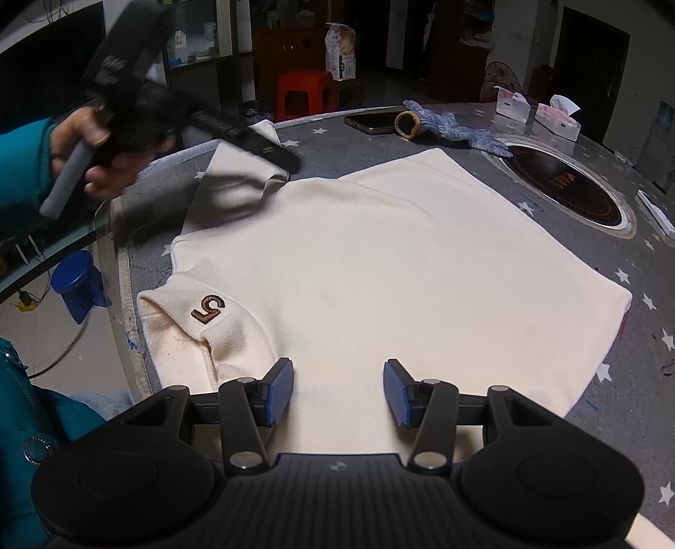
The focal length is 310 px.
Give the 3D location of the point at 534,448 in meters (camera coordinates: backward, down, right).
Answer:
(-0.052, 0.034, 0.043)

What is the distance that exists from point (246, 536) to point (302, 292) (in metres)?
0.172

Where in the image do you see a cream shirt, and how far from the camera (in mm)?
[380,262], 223 mm

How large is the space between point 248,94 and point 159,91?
1.987m

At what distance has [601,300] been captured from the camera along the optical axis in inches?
7.90

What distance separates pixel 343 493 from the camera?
48 mm

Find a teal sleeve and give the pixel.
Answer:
[21, 172]

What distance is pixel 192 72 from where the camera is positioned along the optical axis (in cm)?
132.6

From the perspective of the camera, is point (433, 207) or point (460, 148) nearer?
point (433, 207)

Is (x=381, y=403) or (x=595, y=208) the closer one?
(x=381, y=403)

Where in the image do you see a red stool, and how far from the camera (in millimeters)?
[306,93], 1698 millimeters

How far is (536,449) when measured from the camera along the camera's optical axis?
5.2 centimetres

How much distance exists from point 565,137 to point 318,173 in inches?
28.41

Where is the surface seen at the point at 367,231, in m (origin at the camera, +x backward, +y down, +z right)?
(-0.245, -0.048, 0.024)

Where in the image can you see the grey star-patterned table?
(633, 380)

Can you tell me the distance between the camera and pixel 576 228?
29.1 cm

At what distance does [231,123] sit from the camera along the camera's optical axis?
0.554 ft

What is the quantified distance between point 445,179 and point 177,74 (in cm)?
173.2

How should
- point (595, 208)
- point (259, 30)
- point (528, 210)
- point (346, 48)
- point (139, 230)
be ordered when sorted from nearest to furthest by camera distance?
point (139, 230) → point (528, 210) → point (595, 208) → point (259, 30) → point (346, 48)

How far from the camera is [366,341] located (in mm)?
180

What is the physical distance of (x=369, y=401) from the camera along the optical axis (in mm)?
157

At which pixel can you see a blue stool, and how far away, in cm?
(78, 279), 83.8 cm
